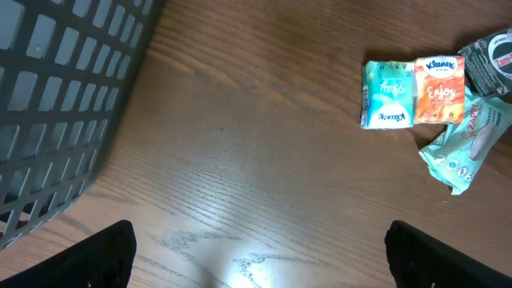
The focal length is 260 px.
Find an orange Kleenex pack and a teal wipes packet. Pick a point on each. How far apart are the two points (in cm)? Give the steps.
Orange Kleenex pack: pixel (440, 69), depth ≈ 28.1 cm
Teal wipes packet: pixel (454, 155), depth ≈ 28.3 cm
Difference across the image ≈ 9.6 cm
Depth difference = 28.3 - 28.1 = 0.2 cm
Total distance = √(difference across the image² + depth difference²) = √(9.6² + 0.2²) = 9.6 cm
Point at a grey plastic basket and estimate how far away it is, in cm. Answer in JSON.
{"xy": [74, 41], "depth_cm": 18.3}
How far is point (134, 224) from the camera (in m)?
0.341
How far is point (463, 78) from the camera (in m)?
0.280
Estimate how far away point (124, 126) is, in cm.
33.0
